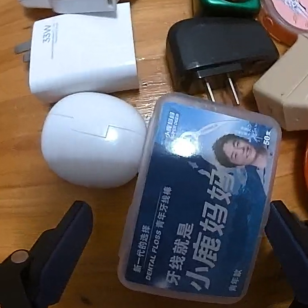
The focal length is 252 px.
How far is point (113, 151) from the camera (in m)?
0.109
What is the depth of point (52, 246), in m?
0.072
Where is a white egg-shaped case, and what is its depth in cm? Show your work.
Pixel: (93, 139)
Edge pixels: (82, 185), (102, 93)
Size in pixels = √((102 − 82)² + (185 − 93)²) = 94 px
True size ≈ 4.4 cm
Depth = focal length × true size / size in pixels = 252 × 4.4 / 94 = 11.8 cm
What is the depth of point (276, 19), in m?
0.136
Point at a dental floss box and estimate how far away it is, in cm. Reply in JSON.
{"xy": [199, 198], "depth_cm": 9.7}
